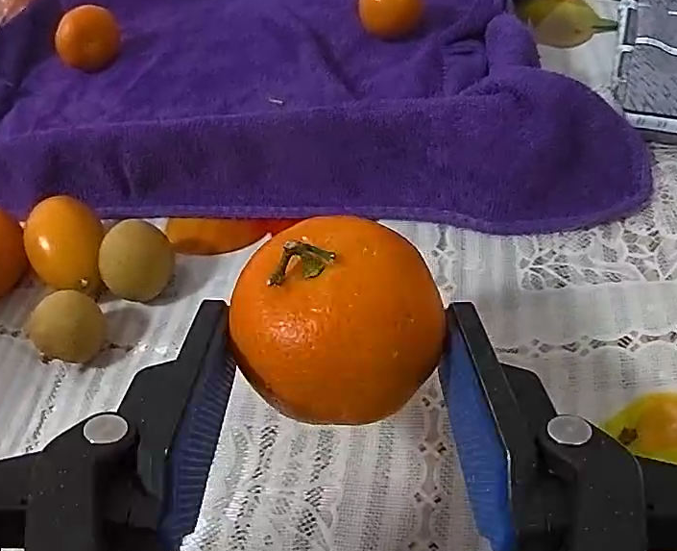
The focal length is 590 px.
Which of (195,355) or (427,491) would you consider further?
(427,491)

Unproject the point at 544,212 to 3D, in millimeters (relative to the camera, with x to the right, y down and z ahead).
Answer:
(65, -18, 179)

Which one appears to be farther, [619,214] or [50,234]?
[50,234]

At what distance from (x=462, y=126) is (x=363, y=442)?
9.6cm

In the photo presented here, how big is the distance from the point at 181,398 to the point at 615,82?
191 millimetres

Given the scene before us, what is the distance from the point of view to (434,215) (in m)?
0.193

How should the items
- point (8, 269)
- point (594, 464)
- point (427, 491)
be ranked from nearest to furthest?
point (594, 464), point (427, 491), point (8, 269)

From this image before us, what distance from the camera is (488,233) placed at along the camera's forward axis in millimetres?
187

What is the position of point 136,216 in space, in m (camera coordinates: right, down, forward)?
(-0.081, -0.022, 0.228)

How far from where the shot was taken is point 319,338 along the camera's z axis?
0.330 ft

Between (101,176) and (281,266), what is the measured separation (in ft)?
0.475

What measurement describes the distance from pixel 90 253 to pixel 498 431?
164mm

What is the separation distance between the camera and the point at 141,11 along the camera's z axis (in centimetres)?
36.6

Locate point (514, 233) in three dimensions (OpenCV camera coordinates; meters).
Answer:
(0.056, -0.012, 0.185)

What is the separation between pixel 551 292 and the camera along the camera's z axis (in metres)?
0.168

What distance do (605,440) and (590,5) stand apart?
10.68 inches

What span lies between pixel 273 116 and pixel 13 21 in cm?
28.3

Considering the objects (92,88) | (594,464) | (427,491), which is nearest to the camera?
(594,464)

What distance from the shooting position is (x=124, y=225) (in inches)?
7.68

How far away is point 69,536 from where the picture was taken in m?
0.058

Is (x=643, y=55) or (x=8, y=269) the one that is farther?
(x=8, y=269)

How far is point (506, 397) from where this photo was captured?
86mm

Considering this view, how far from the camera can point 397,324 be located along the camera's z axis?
0.339 ft
